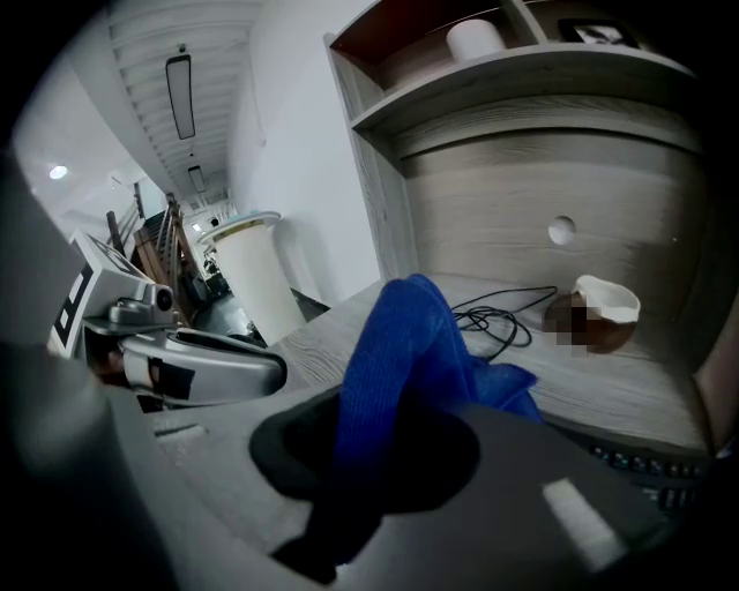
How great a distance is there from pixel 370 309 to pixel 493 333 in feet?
0.70

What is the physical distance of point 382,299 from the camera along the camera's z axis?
0.335 feet

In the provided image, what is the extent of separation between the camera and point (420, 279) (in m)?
0.11

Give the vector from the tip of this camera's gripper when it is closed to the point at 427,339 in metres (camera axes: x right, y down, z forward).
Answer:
(0.039, -0.029, -0.013)

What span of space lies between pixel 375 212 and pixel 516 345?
0.31 meters

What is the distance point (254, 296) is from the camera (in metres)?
0.82

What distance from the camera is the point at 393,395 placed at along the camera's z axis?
0.07 meters

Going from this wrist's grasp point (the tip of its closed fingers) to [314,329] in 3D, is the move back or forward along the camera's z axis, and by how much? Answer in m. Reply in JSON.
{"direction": "forward", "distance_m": 0.210}

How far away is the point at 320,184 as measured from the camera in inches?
25.76

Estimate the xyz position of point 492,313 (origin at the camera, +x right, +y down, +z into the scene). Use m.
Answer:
(0.178, 0.024, 0.223)

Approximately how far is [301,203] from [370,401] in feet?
3.33

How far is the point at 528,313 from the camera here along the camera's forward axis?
0.693 ft

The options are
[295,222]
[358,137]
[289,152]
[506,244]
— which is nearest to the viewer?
[358,137]

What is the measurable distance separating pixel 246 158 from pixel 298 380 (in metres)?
2.12

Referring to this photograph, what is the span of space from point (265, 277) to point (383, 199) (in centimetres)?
76.4

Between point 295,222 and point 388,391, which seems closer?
point 388,391

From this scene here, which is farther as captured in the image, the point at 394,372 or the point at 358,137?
the point at 358,137

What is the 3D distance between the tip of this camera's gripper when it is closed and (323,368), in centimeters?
13.8

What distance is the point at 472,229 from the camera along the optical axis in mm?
312

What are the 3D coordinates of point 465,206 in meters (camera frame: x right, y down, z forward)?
(0.191, -0.182, 0.300)

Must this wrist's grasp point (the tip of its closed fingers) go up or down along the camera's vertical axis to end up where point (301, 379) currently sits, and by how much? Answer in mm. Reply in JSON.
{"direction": "down", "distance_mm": 59}

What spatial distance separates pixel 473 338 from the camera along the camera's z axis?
0.20 meters

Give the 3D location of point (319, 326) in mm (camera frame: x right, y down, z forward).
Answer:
(-98, 57, 324)

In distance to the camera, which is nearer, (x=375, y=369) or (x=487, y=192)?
(x=375, y=369)

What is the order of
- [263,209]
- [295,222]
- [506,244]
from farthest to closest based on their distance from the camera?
[263,209]
[295,222]
[506,244]

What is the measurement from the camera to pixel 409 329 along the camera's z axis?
87 millimetres

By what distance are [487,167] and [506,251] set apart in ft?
0.53
